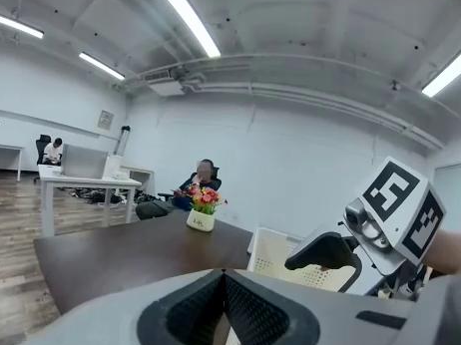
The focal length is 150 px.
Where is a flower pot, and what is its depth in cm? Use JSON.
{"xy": [198, 221], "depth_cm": 64.4}
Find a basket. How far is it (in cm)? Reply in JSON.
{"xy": [271, 247], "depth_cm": 40.1}
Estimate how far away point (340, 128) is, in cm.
219.9
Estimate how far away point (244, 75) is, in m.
2.639
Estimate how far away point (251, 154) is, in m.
2.834
